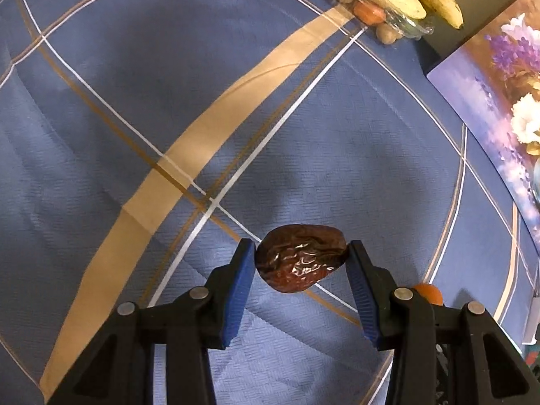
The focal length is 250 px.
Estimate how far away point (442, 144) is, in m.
0.256
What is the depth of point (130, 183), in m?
0.129
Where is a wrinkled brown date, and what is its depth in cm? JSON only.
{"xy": [294, 257], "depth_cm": 10.7}
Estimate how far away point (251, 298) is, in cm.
14.3
